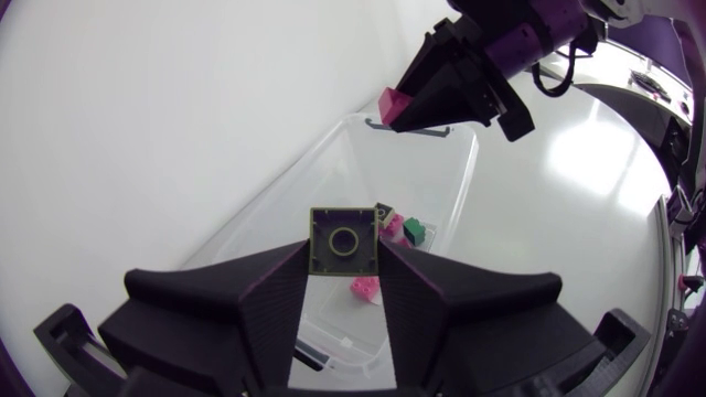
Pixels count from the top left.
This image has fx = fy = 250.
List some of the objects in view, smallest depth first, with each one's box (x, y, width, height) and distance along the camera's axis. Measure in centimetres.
1. green toy block: [309, 207, 69, 69]; 11.9 cm
2. green toy block: [404, 217, 22, 29]; 34.7 cm
3. clear plastic bin: [184, 114, 294, 272]; 35.2 cm
4. green toy block: [375, 203, 20, 26]; 37.5 cm

